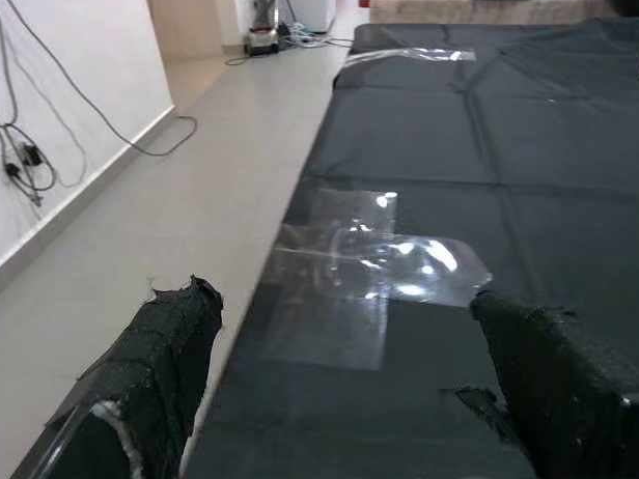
Question: Find out if the spot at pixel x=138, y=320 is farther than 6 centimeters from the camera
Answer yes or no.
Answer: Yes

Question: Which is further off, the spot at pixel x=381, y=269 or the spot at pixel x=254, y=364?
Answer: spot at pixel x=381, y=269

Question: Need to know if the spot at pixel x=522, y=231 is further from the camera than the spot at pixel x=512, y=311. Answer yes or no.
Answer: Yes

Question: Tell me how far into the scene the spot at pixel x=491, y=165 sits, measured from the camera. Report lengths in centimeters. Just the number.
Answer: 35.3

Question: Say the depth of the spot at pixel x=305, y=335. Report lengths in centimeters. Just the number.
Answer: 22.4

Question: Tell me how far it is between the spot at pixel x=381, y=269 and the spot at pixel x=254, y=364. Report lengths in centimeters. Just the number.
Answer: 9.9

